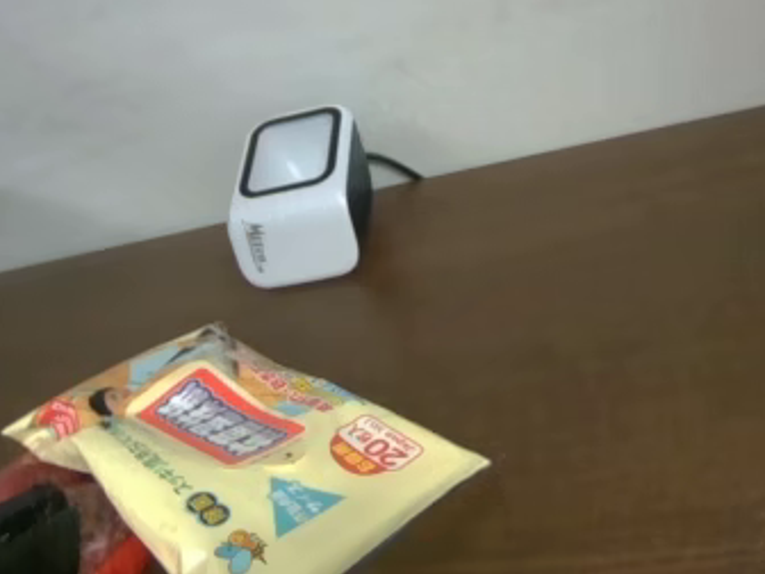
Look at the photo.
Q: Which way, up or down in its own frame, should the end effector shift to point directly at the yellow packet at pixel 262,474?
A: Move the gripper down.
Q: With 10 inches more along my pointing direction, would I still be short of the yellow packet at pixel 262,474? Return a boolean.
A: False
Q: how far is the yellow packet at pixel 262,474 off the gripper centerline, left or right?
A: 6.8 centimeters to the left or so.
